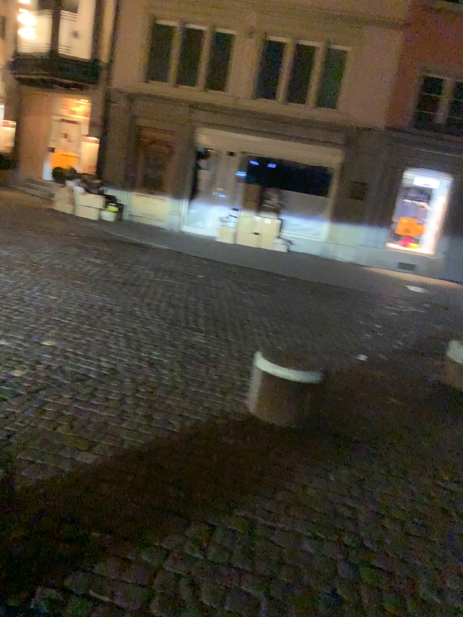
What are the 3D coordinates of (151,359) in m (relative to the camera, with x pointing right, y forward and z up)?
(-0.63, 4.06, -0.46)

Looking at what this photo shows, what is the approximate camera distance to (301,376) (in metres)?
3.17

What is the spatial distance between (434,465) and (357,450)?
1.50 feet

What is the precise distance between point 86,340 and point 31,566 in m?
2.58

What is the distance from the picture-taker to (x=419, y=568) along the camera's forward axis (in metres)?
2.08

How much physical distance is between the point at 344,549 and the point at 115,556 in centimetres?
94

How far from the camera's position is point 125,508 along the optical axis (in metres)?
2.16

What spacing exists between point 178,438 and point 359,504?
101 centimetres

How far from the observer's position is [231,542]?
6.76ft

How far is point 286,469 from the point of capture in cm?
270

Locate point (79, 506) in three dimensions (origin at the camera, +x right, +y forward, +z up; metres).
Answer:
(-0.63, 2.13, -0.85)

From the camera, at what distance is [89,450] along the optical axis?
8.41ft

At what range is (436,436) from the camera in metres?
3.45

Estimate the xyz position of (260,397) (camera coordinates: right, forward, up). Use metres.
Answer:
(0.19, 3.29, -0.62)

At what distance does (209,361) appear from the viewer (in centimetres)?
424

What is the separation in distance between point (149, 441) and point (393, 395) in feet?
7.43

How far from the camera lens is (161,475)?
246 cm

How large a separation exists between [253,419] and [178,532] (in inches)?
50.0
